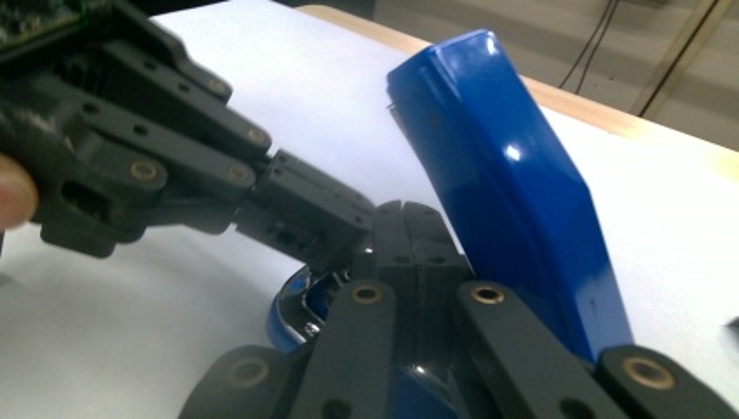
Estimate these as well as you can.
what is distance of the point at [213, 302] to the camera
Roughly is fine. Say it as you would aloud.
fifteen centimetres
The open blue stapler located at [513, 201] — depth? Roughly is fine. Say it as you would aloud.
seven centimetres
What's the camera's distance to the point at [225, 75]? Roughly is fine. Say it as you would aloud.
twenty-nine centimetres
how far apart the open blue stapler located at [513, 201] and the point at [103, 159]
Roughly is fine. Say it as you would aloud.
eight centimetres
Do you think the point at [642, 137] or the point at [103, 159] is closer to the camera?
the point at [103, 159]
Now find how far the point at [438, 402] is from the point at [504, 133]. Roughly is fine. Say it as you would aloud.
six centimetres
What's the camera's distance to the point at [56, 370]? Roughly is fine. Say it as you would aloud.
twelve centimetres
